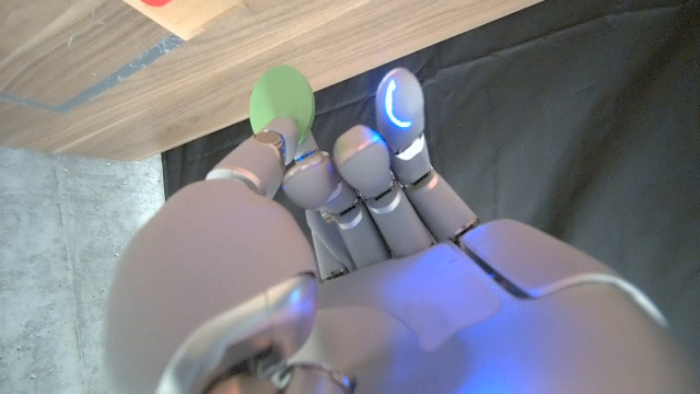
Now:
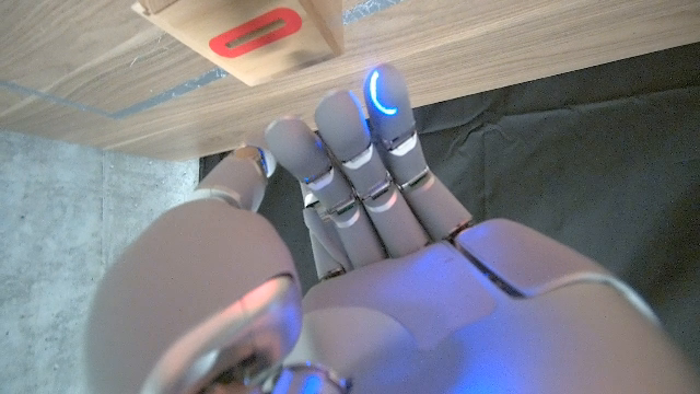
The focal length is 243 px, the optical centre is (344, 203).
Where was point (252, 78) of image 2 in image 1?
[184, 29]
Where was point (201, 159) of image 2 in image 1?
[163, 154]
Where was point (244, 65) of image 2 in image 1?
[173, 13]
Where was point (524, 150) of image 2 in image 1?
[459, 97]
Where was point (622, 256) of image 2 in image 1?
[546, 176]
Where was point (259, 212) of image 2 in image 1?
hidden
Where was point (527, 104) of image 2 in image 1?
[458, 56]
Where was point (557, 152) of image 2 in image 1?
[486, 95]
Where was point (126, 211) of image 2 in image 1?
[88, 215]
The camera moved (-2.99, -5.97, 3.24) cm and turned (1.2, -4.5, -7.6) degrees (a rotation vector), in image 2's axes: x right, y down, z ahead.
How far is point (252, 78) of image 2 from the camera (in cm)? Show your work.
In image 1: (184, 29)
Lens distortion: small, but non-square pixels can throw off triangulation
Estimated depth: about 19.2 cm
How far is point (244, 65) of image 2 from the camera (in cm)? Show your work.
In image 1: (173, 13)
Lens distortion: small, but non-square pixels can throw off triangulation
Estimated depth: about 17.6 cm
